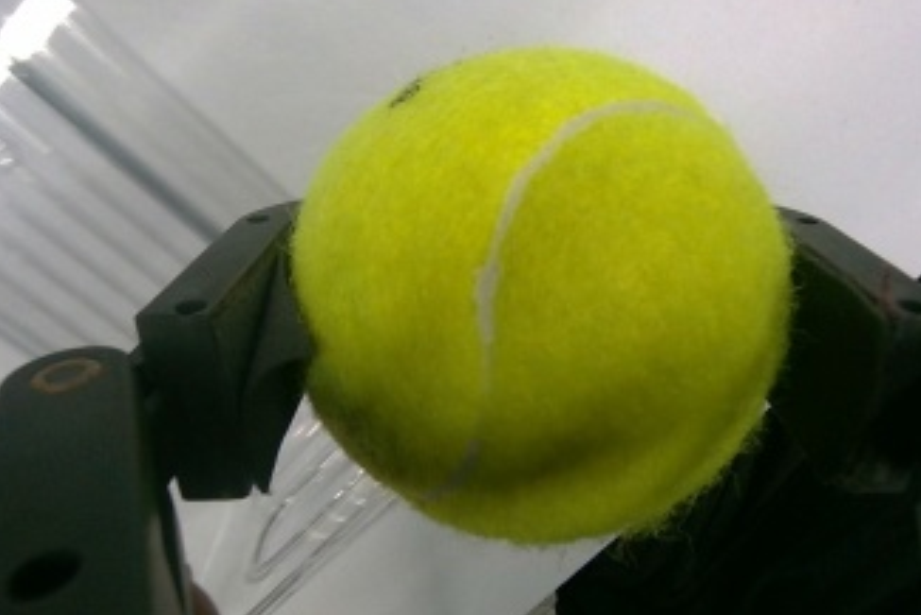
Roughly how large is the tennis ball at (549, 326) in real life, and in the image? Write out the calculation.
Real size: about 6.5 cm
Edges: (510, 53), (580, 536)
Size in pixels = sqrt((580 - 510)^2 + (536 - 53)^2) = 488 px
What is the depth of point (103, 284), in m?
0.19
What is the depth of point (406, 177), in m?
0.07
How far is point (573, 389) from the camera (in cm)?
7.3
